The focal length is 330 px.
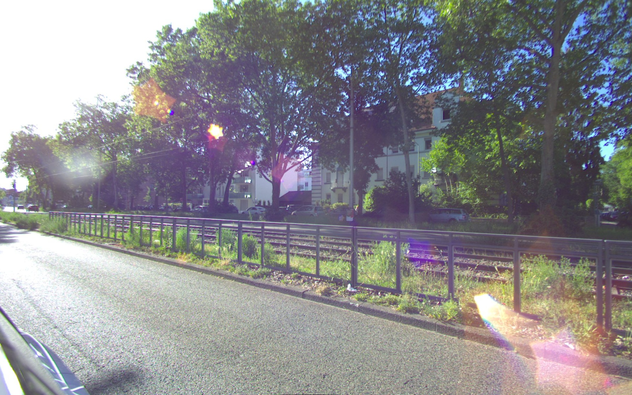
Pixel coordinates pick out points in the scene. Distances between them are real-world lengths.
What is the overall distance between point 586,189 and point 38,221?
165ft

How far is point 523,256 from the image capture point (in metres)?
8.66

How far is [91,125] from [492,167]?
183 feet

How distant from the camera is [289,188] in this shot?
70341mm

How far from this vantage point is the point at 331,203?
1953 inches

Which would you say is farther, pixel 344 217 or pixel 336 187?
pixel 336 187

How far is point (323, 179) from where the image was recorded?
171ft

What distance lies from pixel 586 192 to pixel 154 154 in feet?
167

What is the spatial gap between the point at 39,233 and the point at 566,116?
2639 cm

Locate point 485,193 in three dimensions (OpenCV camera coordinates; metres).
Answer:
(18.03, -0.31, 33.97)

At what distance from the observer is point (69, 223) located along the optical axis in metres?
15.7

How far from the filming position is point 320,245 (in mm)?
12033

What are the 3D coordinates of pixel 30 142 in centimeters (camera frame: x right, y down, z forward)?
(-6632, -1246, 7748)

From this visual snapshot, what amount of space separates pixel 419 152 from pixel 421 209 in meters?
20.8

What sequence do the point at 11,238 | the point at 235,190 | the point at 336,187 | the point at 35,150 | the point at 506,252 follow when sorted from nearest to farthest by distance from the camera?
the point at 506,252
the point at 11,238
the point at 336,187
the point at 235,190
the point at 35,150

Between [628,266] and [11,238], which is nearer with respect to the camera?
[628,266]

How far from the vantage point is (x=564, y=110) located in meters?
16.6

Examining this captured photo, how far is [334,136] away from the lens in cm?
3131

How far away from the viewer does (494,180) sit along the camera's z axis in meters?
36.4

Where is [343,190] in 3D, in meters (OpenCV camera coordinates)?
(4.81, -0.85, 49.56)

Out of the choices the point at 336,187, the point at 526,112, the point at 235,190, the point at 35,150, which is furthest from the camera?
the point at 35,150

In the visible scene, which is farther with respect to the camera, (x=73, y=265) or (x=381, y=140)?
(x=381, y=140)

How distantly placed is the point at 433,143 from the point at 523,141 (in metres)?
10.8
